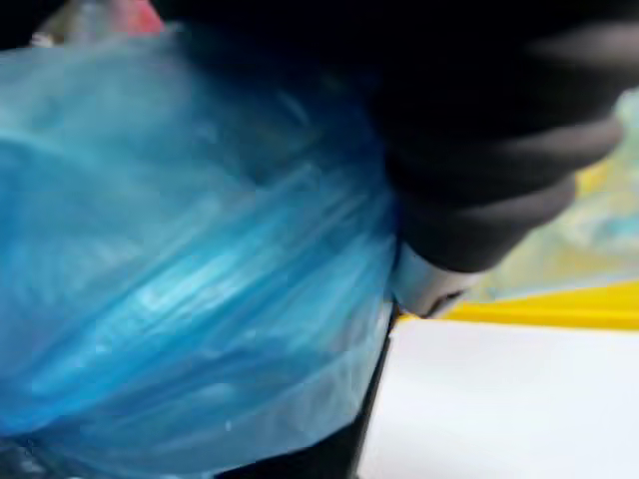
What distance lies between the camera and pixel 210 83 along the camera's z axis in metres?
0.065

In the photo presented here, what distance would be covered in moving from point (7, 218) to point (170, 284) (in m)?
0.029

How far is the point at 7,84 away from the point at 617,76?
0.134 meters

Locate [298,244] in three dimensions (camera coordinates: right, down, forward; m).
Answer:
(-0.007, -0.001, 0.069)

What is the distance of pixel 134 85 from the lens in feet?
0.199

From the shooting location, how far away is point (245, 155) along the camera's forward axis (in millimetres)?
66

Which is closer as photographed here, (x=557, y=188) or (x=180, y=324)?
(x=180, y=324)

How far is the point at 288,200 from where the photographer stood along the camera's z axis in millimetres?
68

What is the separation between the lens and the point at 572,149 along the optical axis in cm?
8.0

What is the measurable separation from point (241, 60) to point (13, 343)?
0.229 feet

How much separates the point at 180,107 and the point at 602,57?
3.85 inches

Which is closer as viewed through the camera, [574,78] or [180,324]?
[180,324]

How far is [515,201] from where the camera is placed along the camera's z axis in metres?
0.092

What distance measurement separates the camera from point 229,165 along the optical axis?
0.212ft

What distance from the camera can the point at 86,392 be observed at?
6.4 centimetres

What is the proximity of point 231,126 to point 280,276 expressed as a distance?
0.034m

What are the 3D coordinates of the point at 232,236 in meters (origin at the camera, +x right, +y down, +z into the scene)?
(-0.020, -0.002, 0.062)

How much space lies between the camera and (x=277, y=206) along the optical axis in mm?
67

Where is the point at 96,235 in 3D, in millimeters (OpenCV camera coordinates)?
(-46, -3, 60)

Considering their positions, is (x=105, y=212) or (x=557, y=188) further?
(x=557, y=188)
